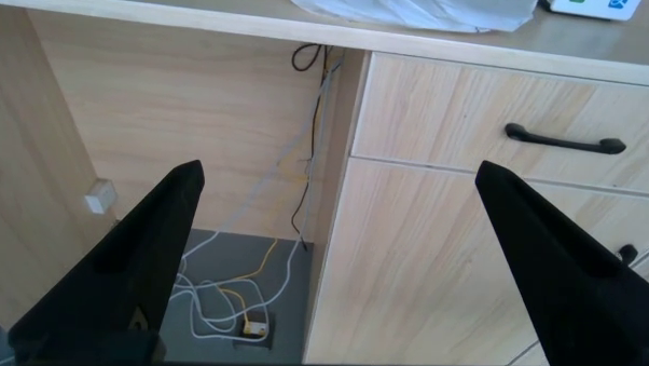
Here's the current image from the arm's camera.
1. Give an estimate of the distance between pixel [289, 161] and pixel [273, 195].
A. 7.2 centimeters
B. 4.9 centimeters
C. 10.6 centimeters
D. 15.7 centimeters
D. 15.7 centimeters
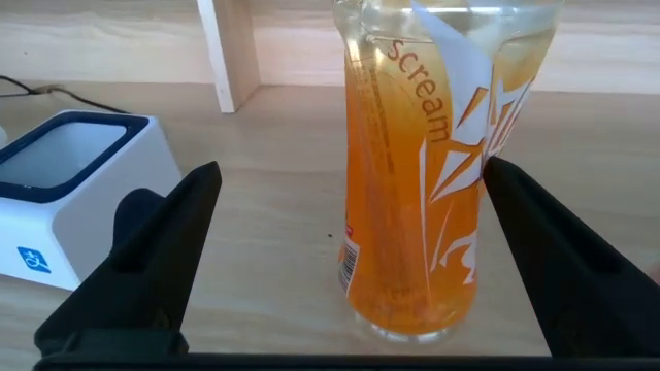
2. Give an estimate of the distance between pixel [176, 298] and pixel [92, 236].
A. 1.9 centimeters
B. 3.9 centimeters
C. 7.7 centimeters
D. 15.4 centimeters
D. 15.4 centimeters
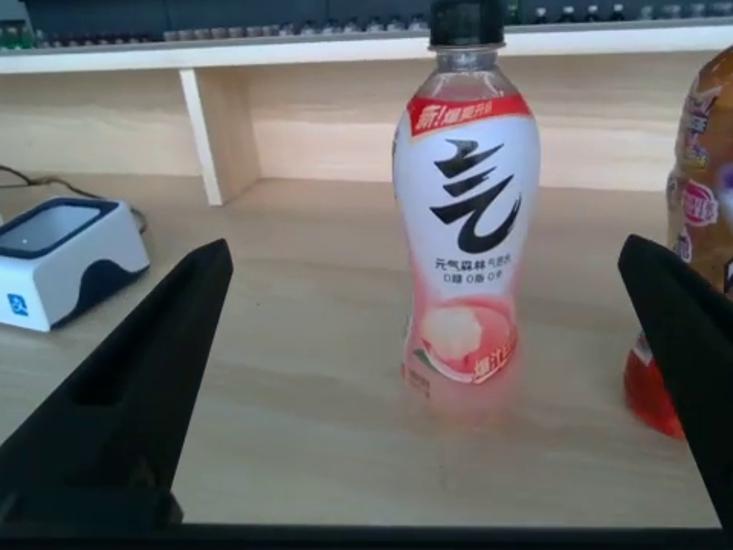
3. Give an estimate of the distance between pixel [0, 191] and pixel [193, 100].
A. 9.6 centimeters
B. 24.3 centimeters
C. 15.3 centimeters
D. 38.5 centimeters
D. 38.5 centimeters
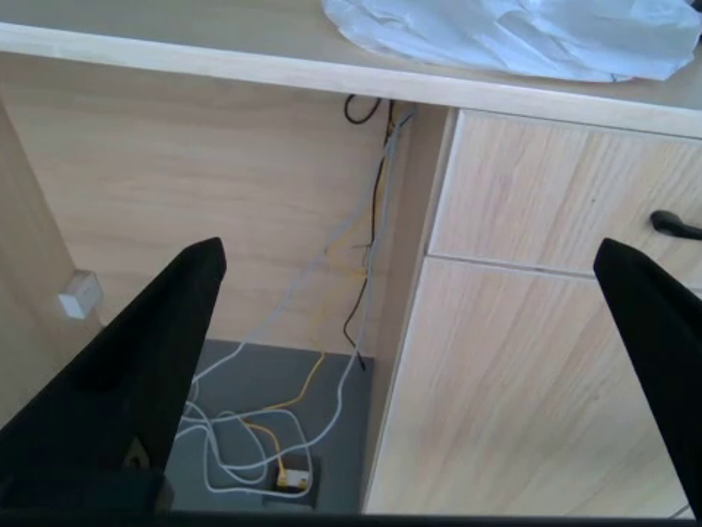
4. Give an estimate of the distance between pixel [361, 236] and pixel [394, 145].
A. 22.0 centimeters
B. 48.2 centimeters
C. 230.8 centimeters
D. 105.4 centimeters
A. 22.0 centimeters
